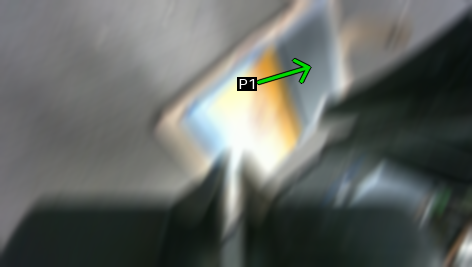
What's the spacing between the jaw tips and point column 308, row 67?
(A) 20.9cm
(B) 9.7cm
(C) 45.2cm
(B)

